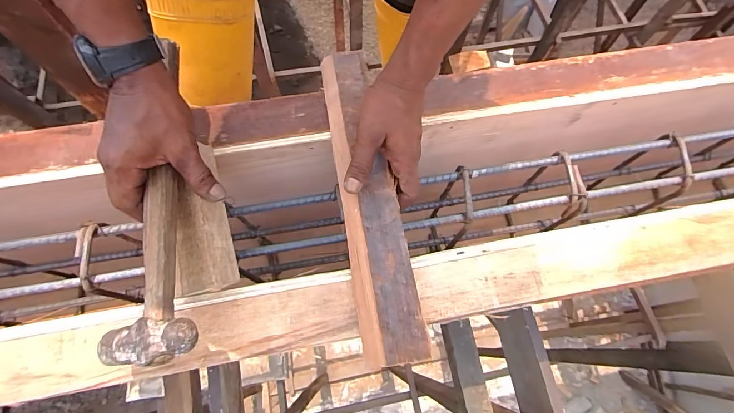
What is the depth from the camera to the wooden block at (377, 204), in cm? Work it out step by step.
Opposite edges: (329, 55), (401, 365)
Physical span across the line of sight ≈ 34.4 cm
Apparent span = sqrt((401 - 329)^2 + (365 - 55)^2) = 318 px
Focal length ≈ 370 px
Distance from the camera = focal length * physical span / apparent span = 370 * 34.4 / 318 = 40.0 cm
